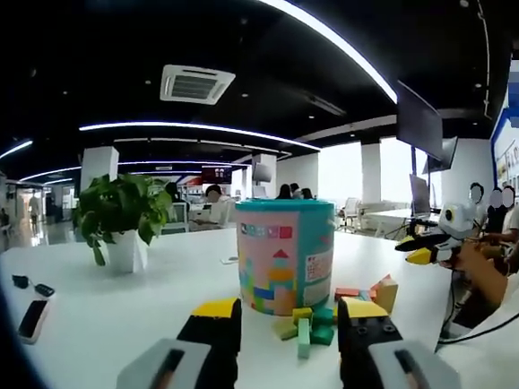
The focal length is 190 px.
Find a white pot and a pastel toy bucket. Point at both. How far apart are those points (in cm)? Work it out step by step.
White pot: pixel (127, 253), depth ~ 40.1 cm
Pastel toy bucket: pixel (285, 237), depth ~ 29.3 cm
Difference in the image plane ~ 46.1 cm
Depth difference = 40.1 - 29.3 = 10.8 cm
Straight-line distance = sqrt(difference in the image plane**2 + depth difference**2) = sqrt(46.1**2 + 10.8**2) = 47.3 cm
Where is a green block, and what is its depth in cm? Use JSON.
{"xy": [303, 323], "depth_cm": 24.9}
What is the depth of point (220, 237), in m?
0.965
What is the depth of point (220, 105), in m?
3.205
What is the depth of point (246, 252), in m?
0.326
